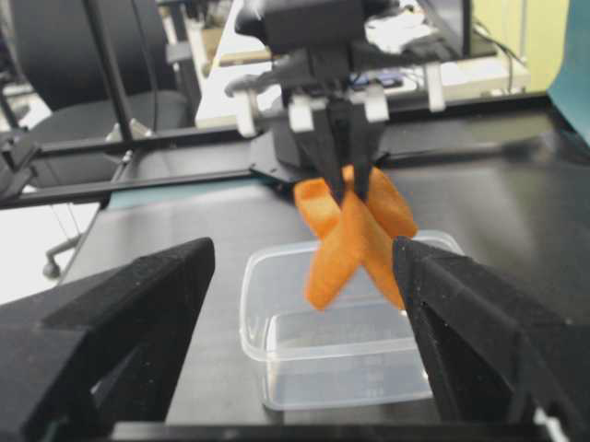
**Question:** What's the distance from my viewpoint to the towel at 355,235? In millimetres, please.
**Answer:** 374 mm

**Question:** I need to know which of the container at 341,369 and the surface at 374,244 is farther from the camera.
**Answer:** the container at 341,369

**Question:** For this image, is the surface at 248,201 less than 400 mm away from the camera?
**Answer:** no

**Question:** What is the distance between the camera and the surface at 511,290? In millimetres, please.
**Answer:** 104 mm

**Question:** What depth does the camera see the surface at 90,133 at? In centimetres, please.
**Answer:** 160.2 cm

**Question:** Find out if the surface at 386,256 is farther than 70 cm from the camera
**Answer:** no

